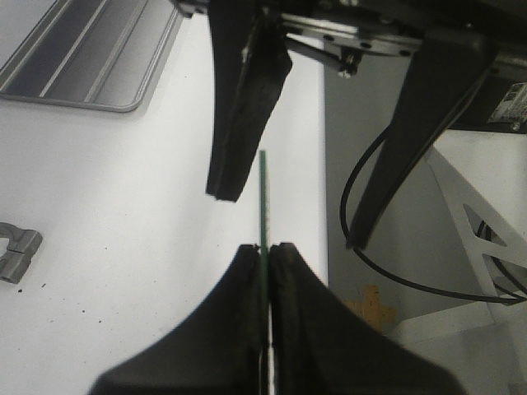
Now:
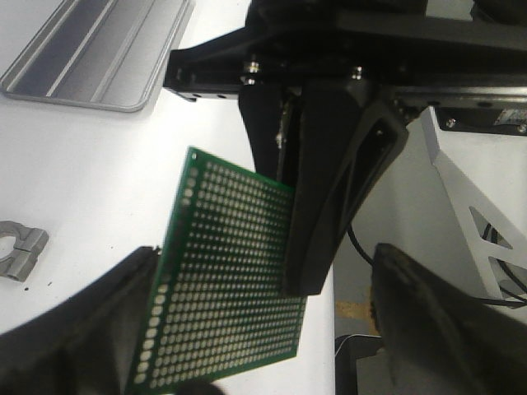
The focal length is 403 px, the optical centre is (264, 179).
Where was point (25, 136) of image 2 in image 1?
[18, 137]
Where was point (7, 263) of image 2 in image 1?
[1, 265]
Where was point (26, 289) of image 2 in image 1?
[20, 291]
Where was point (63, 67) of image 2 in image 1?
[56, 68]
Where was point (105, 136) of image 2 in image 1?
[99, 136]
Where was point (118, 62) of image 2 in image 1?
[112, 63]
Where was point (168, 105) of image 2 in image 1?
[163, 105]
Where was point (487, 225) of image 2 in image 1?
[481, 222]
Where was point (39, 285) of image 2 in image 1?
[32, 286]
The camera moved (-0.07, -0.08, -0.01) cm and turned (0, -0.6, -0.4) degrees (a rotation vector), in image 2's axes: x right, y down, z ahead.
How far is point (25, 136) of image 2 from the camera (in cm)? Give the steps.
Match in image 1: (18, 137)
Lens distortion: small
Without the rotation = (18, 137) rotated by (0, 0.6, 0.4) degrees = (24, 136)
Parallax in x = 24 - 25 = -1 px, too small to triangulate
Estimated depth ≈ 37.0 cm
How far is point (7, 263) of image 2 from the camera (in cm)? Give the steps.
Match in image 1: (1, 265)
Lens distortion: small
Without the rotation = (1, 265) rotated by (0, 0.6, 0.4) degrees = (6, 263)
Parallax in x = 6 - 7 = -1 px, too small to triangulate
Estimated depth ≈ 28.3 cm
